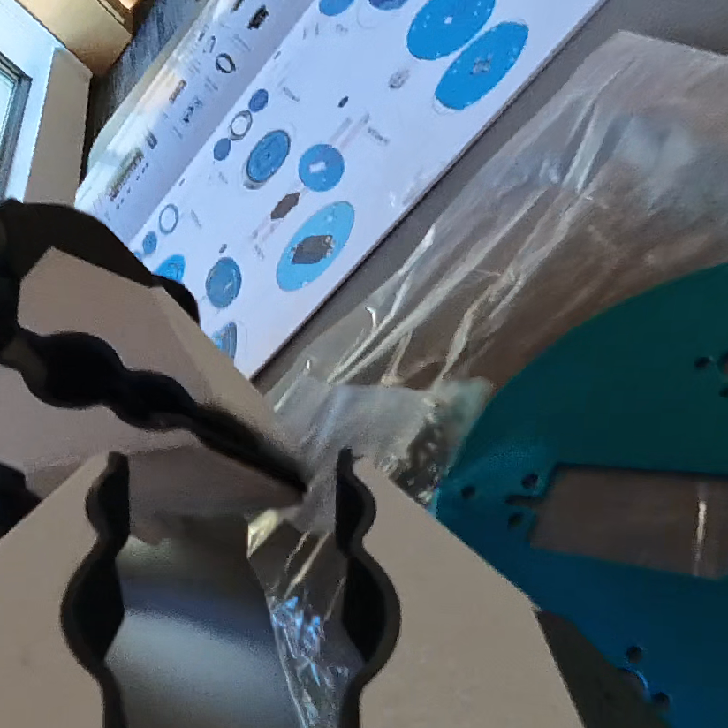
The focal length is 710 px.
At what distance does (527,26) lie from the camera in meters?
0.28

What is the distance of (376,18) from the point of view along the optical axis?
1.206ft

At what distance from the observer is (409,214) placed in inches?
10.73

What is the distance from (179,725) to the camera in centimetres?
19.6

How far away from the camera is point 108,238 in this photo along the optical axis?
0.637 ft

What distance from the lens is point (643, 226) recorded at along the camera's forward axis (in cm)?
20.0

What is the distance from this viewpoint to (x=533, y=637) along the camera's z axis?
0.290 feet

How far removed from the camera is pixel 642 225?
0.20 m
